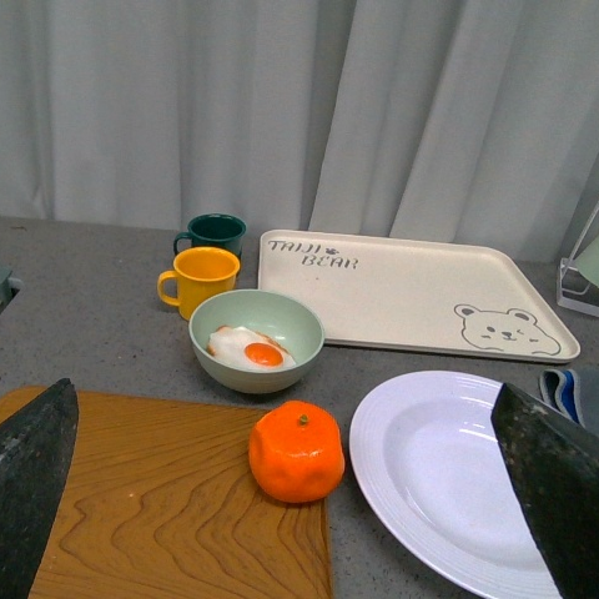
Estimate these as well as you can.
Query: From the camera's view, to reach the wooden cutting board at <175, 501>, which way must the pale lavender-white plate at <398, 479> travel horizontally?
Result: Left.
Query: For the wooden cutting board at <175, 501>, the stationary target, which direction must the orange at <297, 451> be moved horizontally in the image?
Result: Left.
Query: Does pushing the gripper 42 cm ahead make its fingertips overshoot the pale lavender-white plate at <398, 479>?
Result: Yes.
